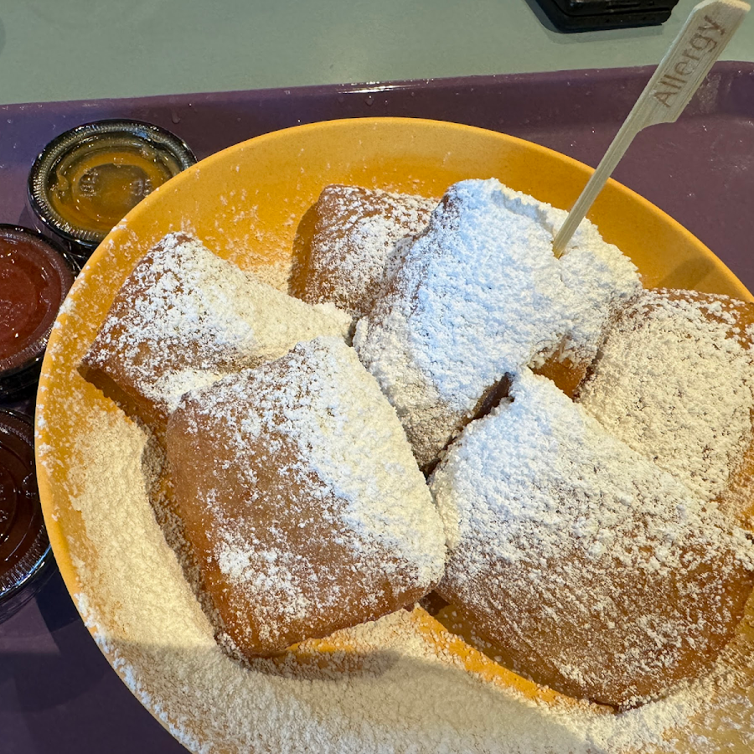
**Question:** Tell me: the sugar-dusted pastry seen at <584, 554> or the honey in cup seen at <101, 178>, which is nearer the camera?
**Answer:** the sugar-dusted pastry

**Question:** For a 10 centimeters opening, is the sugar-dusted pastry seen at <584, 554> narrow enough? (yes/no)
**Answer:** yes

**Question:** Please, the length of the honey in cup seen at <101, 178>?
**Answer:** 5.4 centimeters

